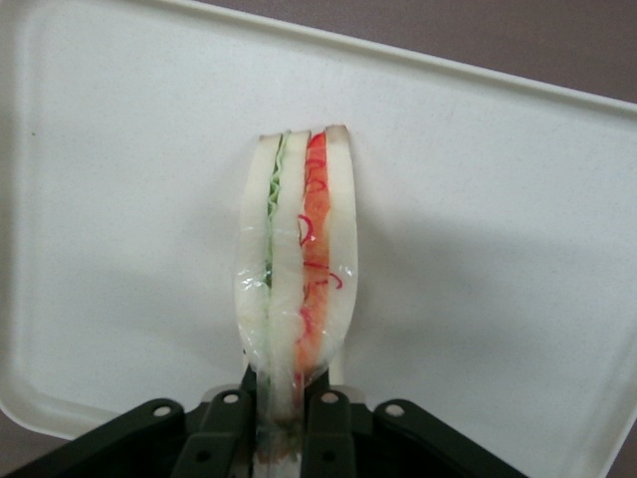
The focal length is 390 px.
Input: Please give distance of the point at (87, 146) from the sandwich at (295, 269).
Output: About 15.0 centimetres.
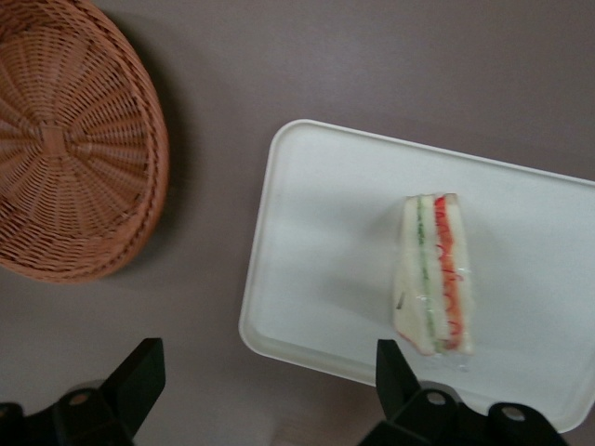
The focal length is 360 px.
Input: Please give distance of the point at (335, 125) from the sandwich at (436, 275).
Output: About 16.5 centimetres.
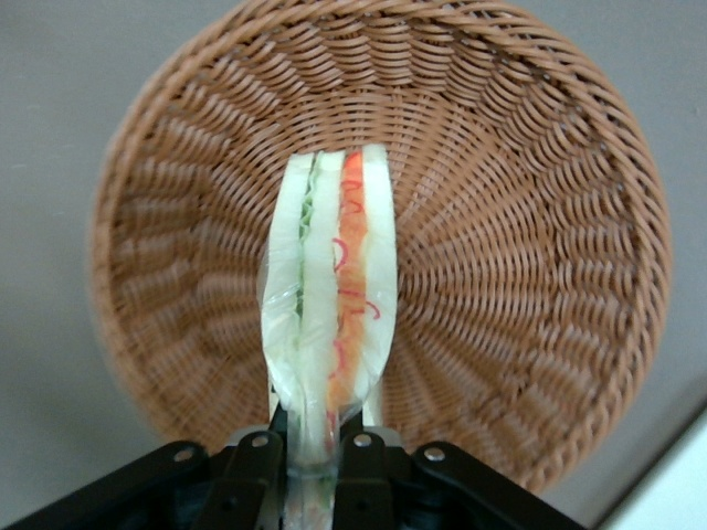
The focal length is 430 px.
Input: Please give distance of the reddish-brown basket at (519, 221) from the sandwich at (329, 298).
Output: About 14.2 centimetres.
